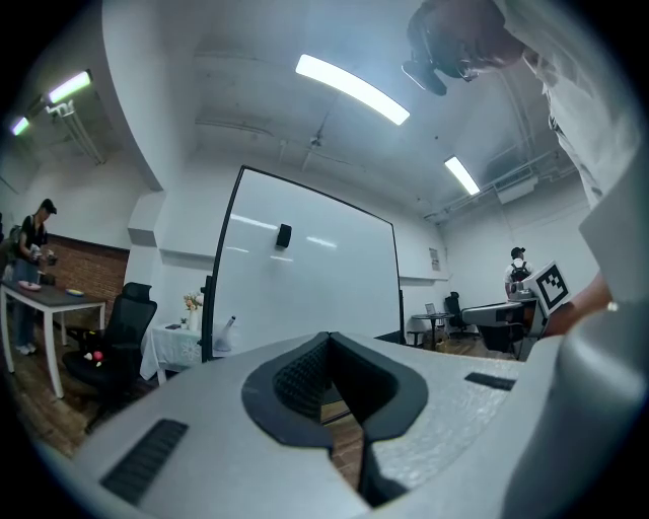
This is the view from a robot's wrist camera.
The image puts the whiteboard located at x=303, y=274 at a depth of 29.1 in.
The image puts the point at x=413, y=281 at a depth of 114.2 in.
The image puts the point at x=270, y=313 at a depth of 24.2 in.
The image puts the small black block located at x=283, y=237 at a depth of 27.0 in.
